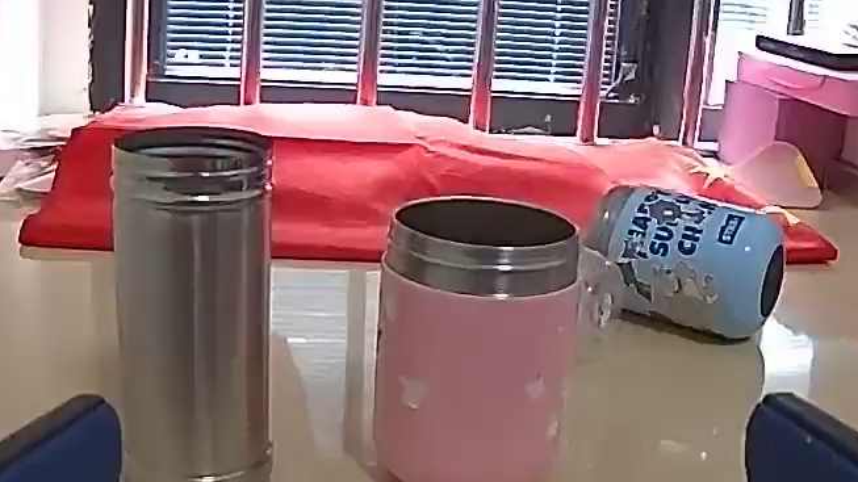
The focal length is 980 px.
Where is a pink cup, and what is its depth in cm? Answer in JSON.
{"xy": [471, 350], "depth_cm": 36.8}
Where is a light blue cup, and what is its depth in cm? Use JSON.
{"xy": [687, 260], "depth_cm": 57.5}
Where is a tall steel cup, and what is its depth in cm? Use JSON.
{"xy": [195, 319], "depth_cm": 35.4}
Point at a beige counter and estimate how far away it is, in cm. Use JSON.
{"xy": [652, 468], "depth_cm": 43.3}
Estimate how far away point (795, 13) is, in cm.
116.4
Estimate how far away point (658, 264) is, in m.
0.585
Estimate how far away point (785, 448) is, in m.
0.129
